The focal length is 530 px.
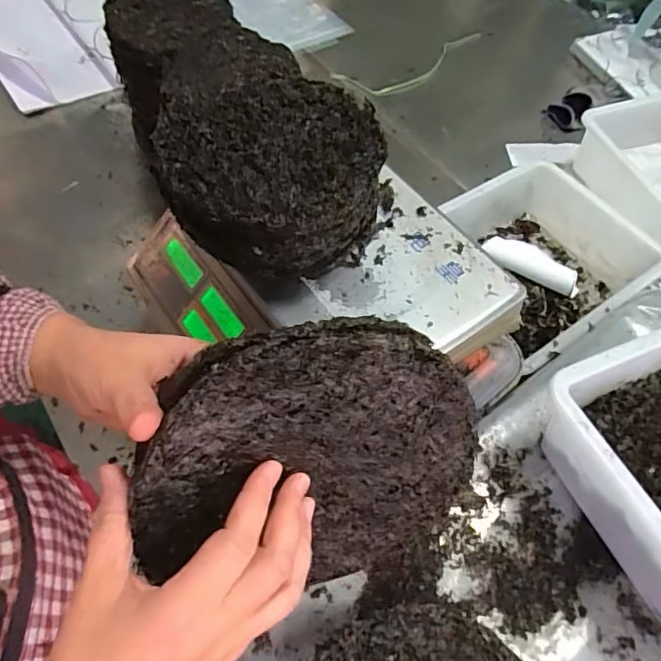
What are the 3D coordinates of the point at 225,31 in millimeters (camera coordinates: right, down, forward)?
(-162, -464, 827)

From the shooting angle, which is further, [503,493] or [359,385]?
[503,493]

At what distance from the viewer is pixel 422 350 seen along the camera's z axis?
29.3 cm

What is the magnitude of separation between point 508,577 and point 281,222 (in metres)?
0.383

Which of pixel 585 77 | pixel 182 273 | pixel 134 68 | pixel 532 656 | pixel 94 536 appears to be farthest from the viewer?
pixel 585 77

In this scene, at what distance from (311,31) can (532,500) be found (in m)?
1.247

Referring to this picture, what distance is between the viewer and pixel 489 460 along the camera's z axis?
1.816 ft

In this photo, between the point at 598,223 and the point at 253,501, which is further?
the point at 598,223

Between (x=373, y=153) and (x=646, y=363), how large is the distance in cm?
34.2

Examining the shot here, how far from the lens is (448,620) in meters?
0.439

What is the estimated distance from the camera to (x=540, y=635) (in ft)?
1.538

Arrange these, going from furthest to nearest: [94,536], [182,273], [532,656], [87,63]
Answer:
1. [87,63]
2. [182,273]
3. [532,656]
4. [94,536]

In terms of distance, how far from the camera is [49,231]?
0.904 meters

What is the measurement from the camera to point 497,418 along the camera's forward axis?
1.947ft

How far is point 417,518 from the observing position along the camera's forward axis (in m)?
0.360

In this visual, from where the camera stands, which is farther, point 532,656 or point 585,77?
point 585,77

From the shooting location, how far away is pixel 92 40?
1137 mm

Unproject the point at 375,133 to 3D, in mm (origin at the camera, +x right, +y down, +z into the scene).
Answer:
(45, -195, 528)

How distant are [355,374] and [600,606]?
1.240 feet

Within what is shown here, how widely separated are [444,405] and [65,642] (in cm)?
22.6

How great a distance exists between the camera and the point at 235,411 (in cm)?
27.3

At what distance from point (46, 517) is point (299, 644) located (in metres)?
0.235

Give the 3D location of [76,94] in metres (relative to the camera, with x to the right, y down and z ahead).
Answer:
(-0.501, -0.465, 1.052)
